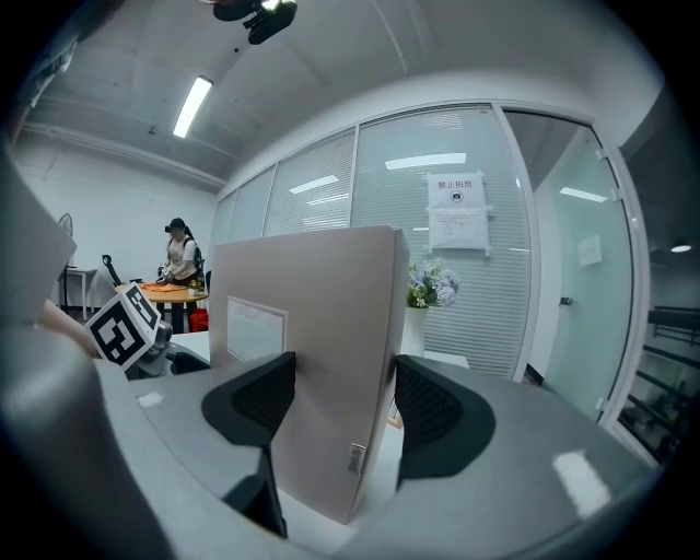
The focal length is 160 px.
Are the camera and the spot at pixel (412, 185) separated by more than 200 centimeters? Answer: No
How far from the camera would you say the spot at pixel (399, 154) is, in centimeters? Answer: Roughly 94.3 centimeters
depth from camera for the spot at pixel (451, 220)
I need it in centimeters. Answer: Roughly 78.6 centimeters
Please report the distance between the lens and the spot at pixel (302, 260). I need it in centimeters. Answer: Roughly 9.1 centimeters
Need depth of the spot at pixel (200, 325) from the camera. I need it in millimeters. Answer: Roughly 878 millimeters
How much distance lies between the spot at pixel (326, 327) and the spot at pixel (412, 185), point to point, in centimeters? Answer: Roughly 107.5 centimeters
